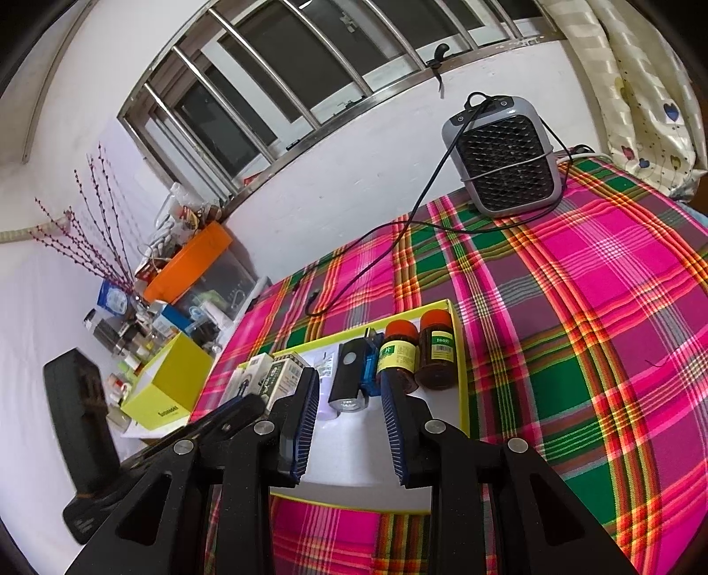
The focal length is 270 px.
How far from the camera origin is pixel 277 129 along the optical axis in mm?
585

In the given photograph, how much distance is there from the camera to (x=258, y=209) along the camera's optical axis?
25.87 inches

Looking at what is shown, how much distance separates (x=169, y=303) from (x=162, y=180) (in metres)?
0.365

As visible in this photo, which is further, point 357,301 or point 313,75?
point 313,75

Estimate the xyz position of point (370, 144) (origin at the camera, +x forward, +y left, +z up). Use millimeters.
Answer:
(530, -41, 354)

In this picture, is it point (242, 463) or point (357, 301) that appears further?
point (357, 301)

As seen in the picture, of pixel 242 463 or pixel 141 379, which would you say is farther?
pixel 141 379

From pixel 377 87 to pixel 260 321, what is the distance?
592 mm

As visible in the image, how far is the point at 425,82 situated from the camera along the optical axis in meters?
0.422

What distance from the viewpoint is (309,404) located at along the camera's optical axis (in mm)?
96

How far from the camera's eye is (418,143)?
1.678 feet

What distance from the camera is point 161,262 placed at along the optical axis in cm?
53.5

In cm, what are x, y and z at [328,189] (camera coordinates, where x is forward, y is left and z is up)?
(60.7, 5.7, 27.3)

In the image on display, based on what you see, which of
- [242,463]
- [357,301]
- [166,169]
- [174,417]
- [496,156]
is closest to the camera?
[242,463]

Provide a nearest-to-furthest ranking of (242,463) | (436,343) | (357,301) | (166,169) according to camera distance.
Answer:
(242,463) < (436,343) < (357,301) < (166,169)

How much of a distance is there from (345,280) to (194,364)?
352 mm

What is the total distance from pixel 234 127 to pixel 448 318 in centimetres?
76.6

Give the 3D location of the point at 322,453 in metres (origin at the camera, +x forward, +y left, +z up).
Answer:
(0.202, 0.024, -0.124)

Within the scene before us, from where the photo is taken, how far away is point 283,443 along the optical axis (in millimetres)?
73

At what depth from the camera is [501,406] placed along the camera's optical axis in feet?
0.488

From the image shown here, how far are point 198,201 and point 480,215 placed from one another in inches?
25.71

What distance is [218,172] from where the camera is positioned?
67.3 centimetres

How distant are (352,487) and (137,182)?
93.9 centimetres
